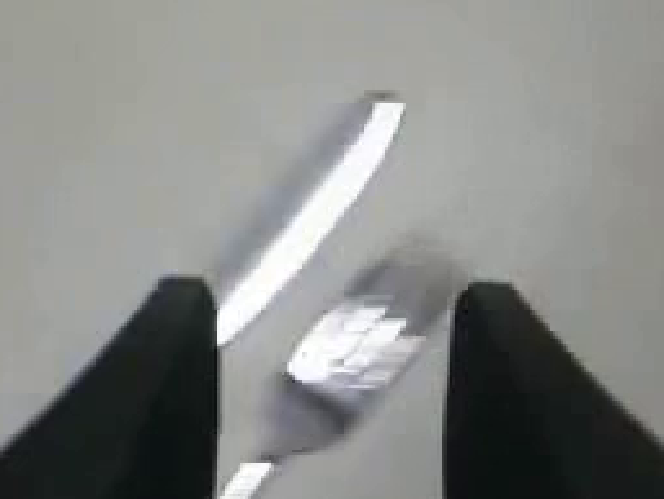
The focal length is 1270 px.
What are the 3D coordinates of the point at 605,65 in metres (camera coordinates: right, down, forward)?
(0.076, -0.050, 0.350)

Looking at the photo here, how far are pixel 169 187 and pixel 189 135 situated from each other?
1.6 centimetres

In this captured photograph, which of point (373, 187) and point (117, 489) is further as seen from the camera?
point (373, 187)

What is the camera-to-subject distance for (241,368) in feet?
1.153

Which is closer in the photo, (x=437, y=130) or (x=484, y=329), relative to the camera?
(x=484, y=329)

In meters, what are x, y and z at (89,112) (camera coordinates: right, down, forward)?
(-0.069, -0.039, 0.360)

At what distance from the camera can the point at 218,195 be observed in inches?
13.98

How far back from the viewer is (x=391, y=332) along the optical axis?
1.145 ft

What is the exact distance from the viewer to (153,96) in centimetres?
35.9

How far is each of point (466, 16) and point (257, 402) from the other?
0.394 ft

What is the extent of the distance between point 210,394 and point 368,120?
0.811 ft

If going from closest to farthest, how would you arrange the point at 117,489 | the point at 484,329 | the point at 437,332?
the point at 117,489, the point at 484,329, the point at 437,332

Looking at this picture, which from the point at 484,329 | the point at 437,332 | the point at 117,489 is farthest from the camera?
the point at 437,332

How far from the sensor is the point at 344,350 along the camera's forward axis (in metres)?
0.349

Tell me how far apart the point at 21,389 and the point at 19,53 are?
9.4 centimetres

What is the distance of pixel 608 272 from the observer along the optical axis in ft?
1.135

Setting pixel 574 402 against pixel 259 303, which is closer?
pixel 574 402

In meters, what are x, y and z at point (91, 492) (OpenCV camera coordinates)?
(-0.015, 0.015, 0.081)

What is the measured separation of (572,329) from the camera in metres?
0.346

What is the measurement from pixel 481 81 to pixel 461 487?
249mm

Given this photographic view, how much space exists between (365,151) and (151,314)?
25.0cm

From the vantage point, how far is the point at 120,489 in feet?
0.266

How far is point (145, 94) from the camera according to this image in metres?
0.359
